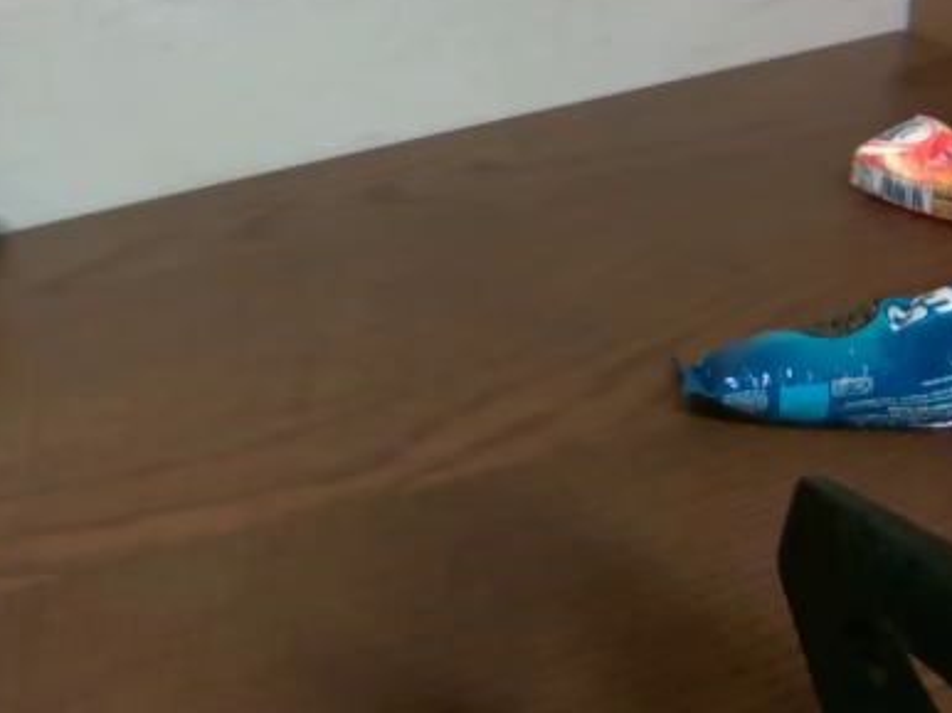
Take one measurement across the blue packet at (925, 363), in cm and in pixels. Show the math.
True size: about 4.9 cm
Edges: (917, 296), (933, 426)
Size in the image = sqrt((933 - 917)^2 + (426 - 296)^2) = 131 px
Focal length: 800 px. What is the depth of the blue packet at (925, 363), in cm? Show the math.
Depth = focal length * true size / size in the image = 800 * 4.9 / 131 = 29.9 cm
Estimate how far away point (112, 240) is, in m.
0.58
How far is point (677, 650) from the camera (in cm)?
24.9
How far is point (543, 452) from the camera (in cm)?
33.0
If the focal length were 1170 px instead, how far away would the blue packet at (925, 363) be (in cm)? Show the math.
Depth = focal length * true size / size in the image = 1170 * 4.9 / 131 = 43.8 cm
